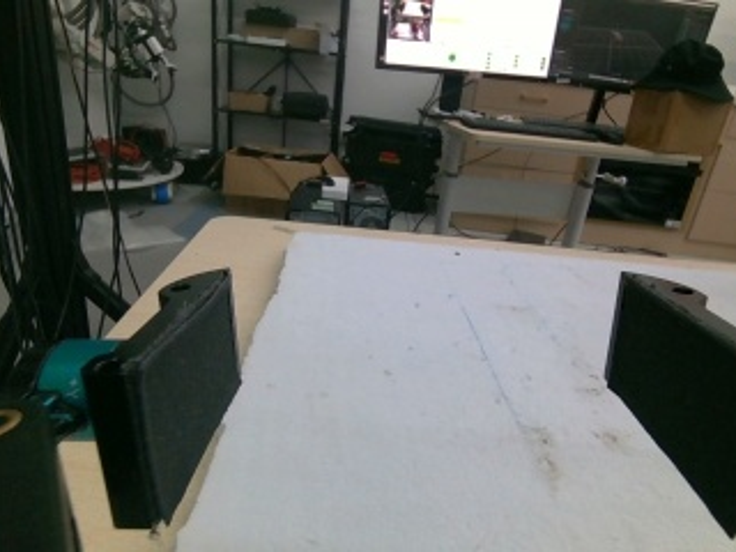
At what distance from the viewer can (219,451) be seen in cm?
21.2

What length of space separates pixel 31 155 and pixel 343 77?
2458mm

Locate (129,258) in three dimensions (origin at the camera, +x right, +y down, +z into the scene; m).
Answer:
(-0.960, -0.070, 2.024)

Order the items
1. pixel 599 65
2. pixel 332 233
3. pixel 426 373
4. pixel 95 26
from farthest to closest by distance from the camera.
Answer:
pixel 95 26 > pixel 599 65 > pixel 332 233 > pixel 426 373

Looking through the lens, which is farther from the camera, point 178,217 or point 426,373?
point 178,217

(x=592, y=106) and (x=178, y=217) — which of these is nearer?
(x=592, y=106)

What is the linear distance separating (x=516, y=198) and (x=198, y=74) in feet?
7.21

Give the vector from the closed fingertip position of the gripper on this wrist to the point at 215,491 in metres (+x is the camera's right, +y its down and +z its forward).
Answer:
(-0.070, 0.076, 0.079)

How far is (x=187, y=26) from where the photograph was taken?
10.003ft

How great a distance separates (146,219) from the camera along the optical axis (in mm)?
2467

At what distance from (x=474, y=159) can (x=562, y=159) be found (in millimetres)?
450

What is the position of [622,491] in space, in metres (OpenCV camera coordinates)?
(0.109, 0.093, 0.212)

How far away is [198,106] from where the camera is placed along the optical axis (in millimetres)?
3211

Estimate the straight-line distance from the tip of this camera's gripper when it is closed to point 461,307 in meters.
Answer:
0.26

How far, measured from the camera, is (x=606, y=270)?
1.542 feet

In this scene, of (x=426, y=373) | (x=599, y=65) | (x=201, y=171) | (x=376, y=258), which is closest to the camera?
(x=426, y=373)

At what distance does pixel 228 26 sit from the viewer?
10.177ft

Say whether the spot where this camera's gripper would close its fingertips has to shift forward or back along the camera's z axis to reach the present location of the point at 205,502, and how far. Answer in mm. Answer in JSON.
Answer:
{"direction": "forward", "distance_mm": 75}

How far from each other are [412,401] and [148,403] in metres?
0.20

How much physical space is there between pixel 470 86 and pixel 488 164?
423mm

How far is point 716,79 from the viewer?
1.53 metres

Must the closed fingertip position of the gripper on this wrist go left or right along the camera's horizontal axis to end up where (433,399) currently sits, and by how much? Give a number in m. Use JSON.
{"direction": "right", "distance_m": 0.023}

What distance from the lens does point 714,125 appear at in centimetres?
157.4

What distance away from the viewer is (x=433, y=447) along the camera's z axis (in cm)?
22.7

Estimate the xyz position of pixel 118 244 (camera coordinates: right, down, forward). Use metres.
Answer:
(-0.525, -0.065, 1.055)

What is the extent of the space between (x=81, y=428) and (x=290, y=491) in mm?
140

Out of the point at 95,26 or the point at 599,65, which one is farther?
the point at 95,26
